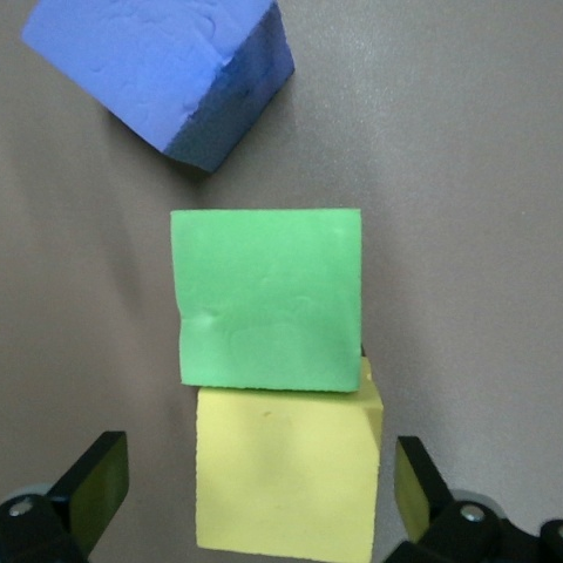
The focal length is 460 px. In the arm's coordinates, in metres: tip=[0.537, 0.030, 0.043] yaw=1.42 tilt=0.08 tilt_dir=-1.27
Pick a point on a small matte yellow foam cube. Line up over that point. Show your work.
Small matte yellow foam cube: pixel (285, 458)
Spot straight below the gripper: (262, 458)
Offset right in the image ≈ 0.009 m
Offset up in the image ≈ 0.004 m
Image right, in the arm's axes = (cos(yaw), sin(yaw)) = (cos(1.42), sin(1.42)) = (0.150, 0.989)
Image up, in the arm's axes = (-sin(yaw), cos(yaw)) = (-0.989, 0.150)
Move = offset right · image right + offset up · image up = 0.009 · (0.150, 0.989) + 0.004 · (-0.989, 0.150) = (-0.003, 0.010) m
Goal = tip + move = (0.537, 0.030) + (-0.003, 0.010) = (0.534, 0.040) m
Length of the move = √((-0.003)² + 0.010²) = 0.010 m
Lined up before moving (within 0.02 m)? 0.010 < 0.02, so yes
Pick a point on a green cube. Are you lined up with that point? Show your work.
Green cube: pixel (268, 280)
Spot straight below the gripper: (262, 458)
Offset right in the image ≈ 0.005 m
Offset up in the image ≈ 0.066 m
Image right, in the arm's axes = (cos(yaw), sin(yaw)) = (cos(1.42), sin(1.42)) = (0.150, 0.989)
Image up, in the arm's axes = (-sin(yaw), cos(yaw)) = (-0.989, 0.150)
Move = offset right · image right + offset up · image up = 0.005 · (0.150, 0.989) + 0.066 · (-0.989, 0.150) = (-0.065, 0.015) m
Goal = tip + move = (0.537, 0.030) + (-0.065, 0.015) = (0.472, 0.045) m
Length of the move = √((-0.065)² + 0.015²) = 0.067 m
Lined up (within 0.02 m)? 0.067 ≥ 0.02, so no
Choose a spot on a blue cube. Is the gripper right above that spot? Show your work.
Blue cube: pixel (187, 70)
Spot straight below the gripper: (262, 458)
Offset right in the image ≈ -0.018 m
Offset up in the image ≈ 0.131 m
Image right, in the arm's axes = (cos(yaw), sin(yaw)) = (cos(1.42), sin(1.42)) = (0.150, 0.989)
Image up, in the arm's axes = (-sin(yaw), cos(yaw)) = (-0.989, 0.150)
Move = offset right · image right + offset up · image up = -0.018 · (0.150, 0.989) + 0.131 · (-0.989, 0.150) = (-0.132, 0.002) m
Goal = tip + move = (0.537, 0.030) + (-0.132, 0.002) = (0.405, 0.032) m
Length of the move = √((-0.132)² + 0.002²) = 0.132 m
Lined up (within 0.02 m)? 0.132 ≥ 0.02, so no
